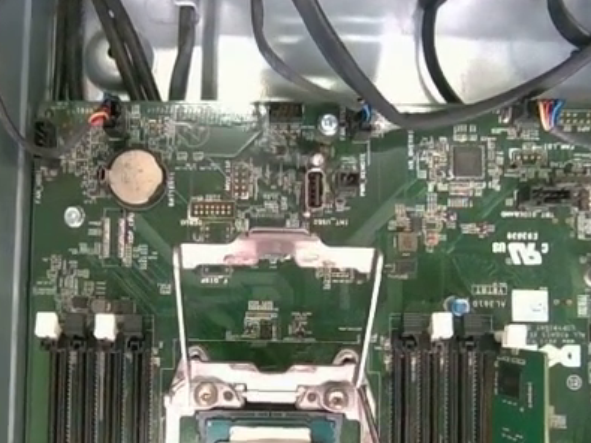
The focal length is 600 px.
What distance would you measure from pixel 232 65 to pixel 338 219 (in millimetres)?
77

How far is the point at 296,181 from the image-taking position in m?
0.22

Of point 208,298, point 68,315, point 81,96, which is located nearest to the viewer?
point 68,315

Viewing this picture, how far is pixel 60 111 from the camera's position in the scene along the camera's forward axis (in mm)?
221

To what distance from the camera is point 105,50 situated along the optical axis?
0.24 m

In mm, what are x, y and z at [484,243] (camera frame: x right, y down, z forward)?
(69, 8, 224)

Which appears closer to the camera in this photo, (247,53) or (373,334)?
(373,334)

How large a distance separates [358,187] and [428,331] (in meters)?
0.06

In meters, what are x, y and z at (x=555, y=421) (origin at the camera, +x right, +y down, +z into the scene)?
(0.094, 0.072, 0.218)

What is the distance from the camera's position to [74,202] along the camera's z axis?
0.713ft

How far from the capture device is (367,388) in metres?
0.21

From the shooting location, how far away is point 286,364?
0.703 feet

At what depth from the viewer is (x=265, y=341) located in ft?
0.70

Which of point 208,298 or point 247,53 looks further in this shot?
point 247,53

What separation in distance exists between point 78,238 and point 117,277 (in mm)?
21

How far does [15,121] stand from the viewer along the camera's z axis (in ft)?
0.68

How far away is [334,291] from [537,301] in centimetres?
7.4

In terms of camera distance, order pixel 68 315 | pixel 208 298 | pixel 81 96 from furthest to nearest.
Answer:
pixel 81 96 → pixel 208 298 → pixel 68 315

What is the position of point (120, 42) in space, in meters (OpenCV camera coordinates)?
(-0.069, -0.071, 0.235)

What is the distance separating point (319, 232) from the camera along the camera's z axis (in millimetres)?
221

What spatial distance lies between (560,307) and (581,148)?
0.06 meters

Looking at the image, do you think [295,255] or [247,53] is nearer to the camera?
[295,255]

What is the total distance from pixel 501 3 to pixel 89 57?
0.17 m
